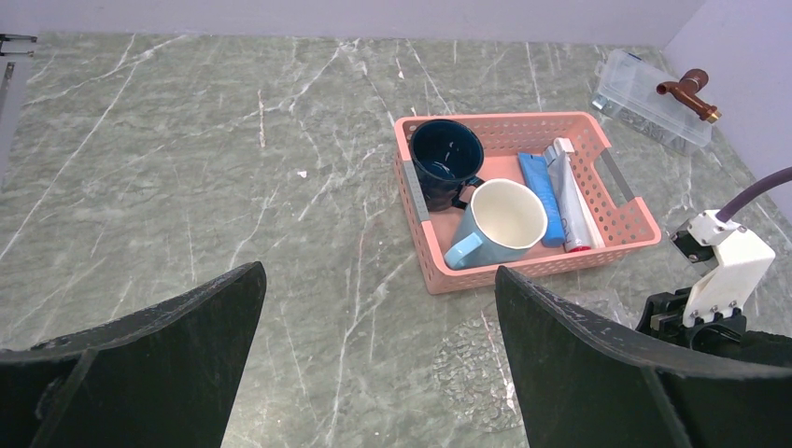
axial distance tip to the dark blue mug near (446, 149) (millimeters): 321
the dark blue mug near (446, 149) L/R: right
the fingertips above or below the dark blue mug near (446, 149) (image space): below
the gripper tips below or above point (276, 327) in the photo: above
